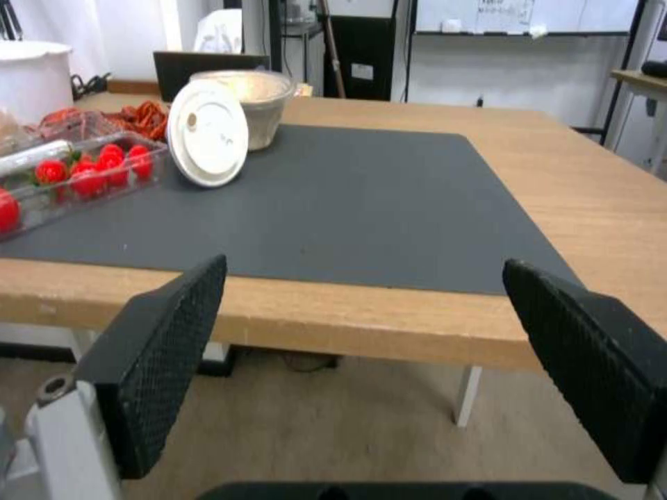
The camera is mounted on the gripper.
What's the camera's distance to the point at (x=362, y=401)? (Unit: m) 1.111
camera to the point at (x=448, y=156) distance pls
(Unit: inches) 19.2
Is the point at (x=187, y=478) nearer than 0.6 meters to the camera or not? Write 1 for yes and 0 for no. 0
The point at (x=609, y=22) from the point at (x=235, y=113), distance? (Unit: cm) 289.2
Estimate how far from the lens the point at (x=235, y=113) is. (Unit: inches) 14.9
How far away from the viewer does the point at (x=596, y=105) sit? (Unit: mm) 2675
